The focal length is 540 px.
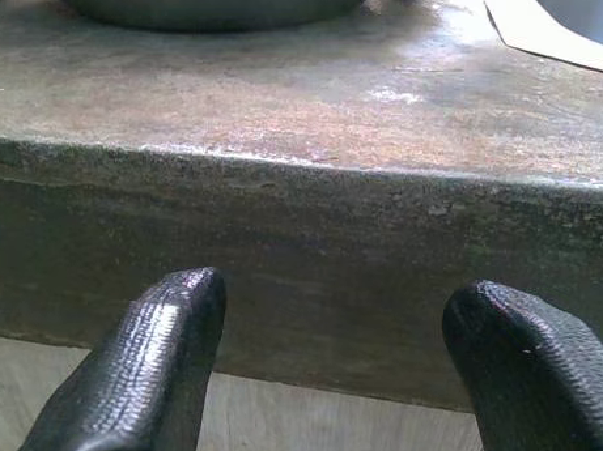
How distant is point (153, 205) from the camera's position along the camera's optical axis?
135 mm

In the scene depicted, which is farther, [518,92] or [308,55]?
[308,55]

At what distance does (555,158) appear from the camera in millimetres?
125

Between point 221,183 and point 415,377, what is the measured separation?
8.0cm

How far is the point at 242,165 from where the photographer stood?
0.125 metres

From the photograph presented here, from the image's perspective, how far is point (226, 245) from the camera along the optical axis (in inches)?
5.42

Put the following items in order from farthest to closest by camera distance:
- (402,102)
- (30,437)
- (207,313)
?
(402,102) → (207,313) → (30,437)

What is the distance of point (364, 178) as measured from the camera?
4.75 inches

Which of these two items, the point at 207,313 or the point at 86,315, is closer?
the point at 207,313

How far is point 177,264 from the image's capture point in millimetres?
145

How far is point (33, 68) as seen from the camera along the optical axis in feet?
0.592

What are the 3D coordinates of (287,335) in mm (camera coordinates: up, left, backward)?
(-32, 4, -154)

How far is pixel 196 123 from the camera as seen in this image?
5.60 inches

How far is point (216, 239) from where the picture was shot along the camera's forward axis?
13.7cm

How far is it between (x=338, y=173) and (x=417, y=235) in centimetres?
2.4

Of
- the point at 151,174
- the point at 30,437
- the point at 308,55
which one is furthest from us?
the point at 308,55

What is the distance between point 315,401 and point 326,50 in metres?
0.133

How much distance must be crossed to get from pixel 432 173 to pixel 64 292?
0.114 m

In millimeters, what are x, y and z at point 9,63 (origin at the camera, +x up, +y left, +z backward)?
(55, 99, -185)

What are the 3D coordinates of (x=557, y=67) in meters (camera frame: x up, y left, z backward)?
(0.054, -0.087, -0.183)

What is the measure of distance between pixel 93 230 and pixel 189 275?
2.07 inches

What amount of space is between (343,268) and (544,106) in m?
0.077
